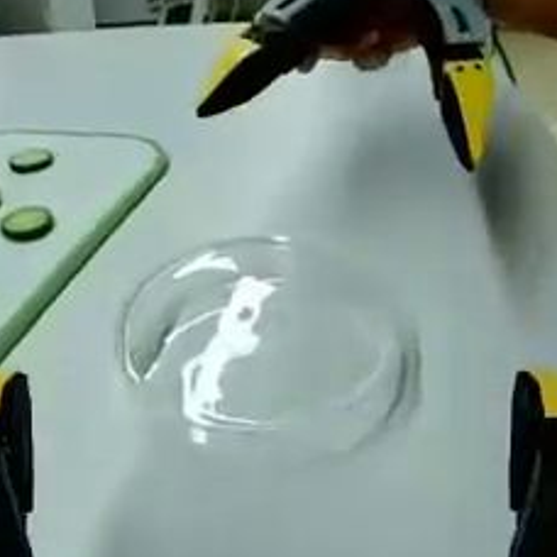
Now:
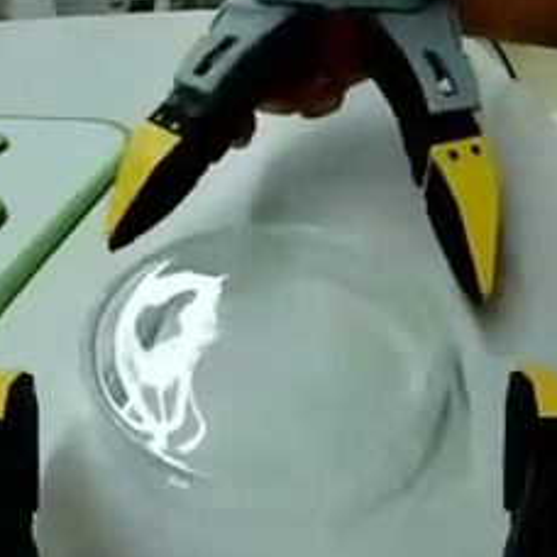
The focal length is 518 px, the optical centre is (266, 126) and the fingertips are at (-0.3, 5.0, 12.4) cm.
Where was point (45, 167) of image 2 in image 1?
[87, 180]
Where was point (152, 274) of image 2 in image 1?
[177, 273]
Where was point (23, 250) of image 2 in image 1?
[69, 252]
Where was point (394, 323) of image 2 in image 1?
[375, 328]
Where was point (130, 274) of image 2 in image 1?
[159, 273]
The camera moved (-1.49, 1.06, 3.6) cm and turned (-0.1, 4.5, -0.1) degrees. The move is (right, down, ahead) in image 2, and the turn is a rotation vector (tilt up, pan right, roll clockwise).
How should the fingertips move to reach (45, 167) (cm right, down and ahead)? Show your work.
Match in image 1: (87, 180)
Lens distortion: noticeable, but triangulation still works here
Corrected for the turn = (87, 180) rotated by (0.1, -4.5, 0.1) degrees = (40, 180)
Shift in y = 180 - 167 = 13 px
Pixels from centre = 180 - 126 = 54 px
Depth = (focal length * move down - pixels from centre * move ahead) / shift = (518 * 1.06 - 54 * 3.6) / 13 = (549.08 - 194.4) / 13 = 354.68 / 13 = 27.3 cm
Right of the camera ≈ -12.5 cm
Down from the camera ≈ 2.3 cm
Offset = (right, down, depth) - fingertips = (-12.5, 2.3, 27.3) - (-0.3, 5.0, 12.4) = (-12.2, -2.7, 14.9) cm
Would the fingertips close on that exact spot? no
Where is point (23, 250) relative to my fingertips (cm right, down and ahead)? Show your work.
Match in image 1: (69, 252)
Lens distortion: too large to triangulate
Estimated depth ≈ 19.1 cm
Right of the camera ≈ -10.0 cm
Down from the camera ≈ 5.1 cm
Offset = (right, down, depth) - fingertips = (-10.0, 5.1, 19.1) - (-0.3, 5.0, 12.4) = (-9.7, 0.1, 6.7) cm
Would the fingertips close on that exact spot? no
